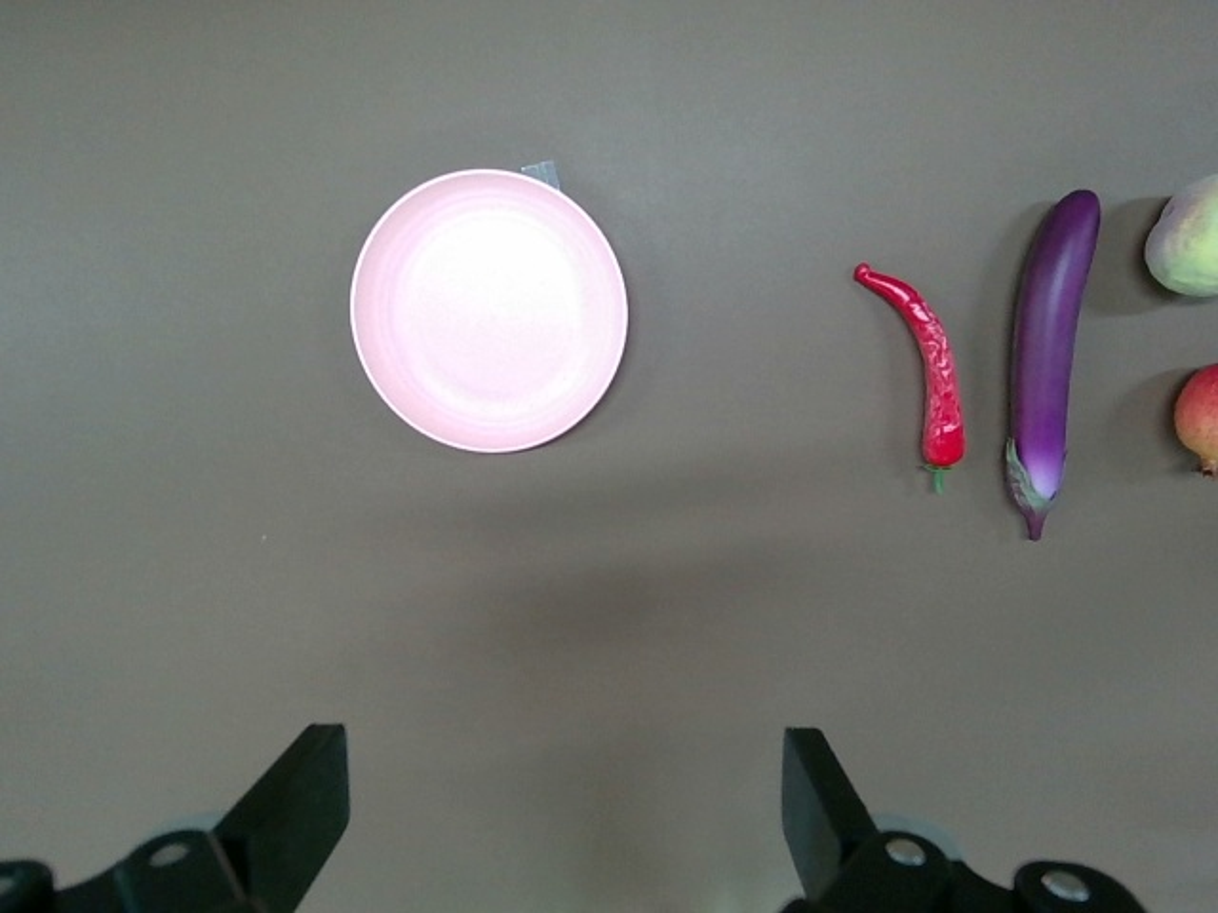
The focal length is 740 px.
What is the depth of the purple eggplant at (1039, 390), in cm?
52.4
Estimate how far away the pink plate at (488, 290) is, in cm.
52.1
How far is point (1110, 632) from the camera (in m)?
0.58
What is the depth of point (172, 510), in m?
0.58
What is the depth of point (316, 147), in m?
0.53
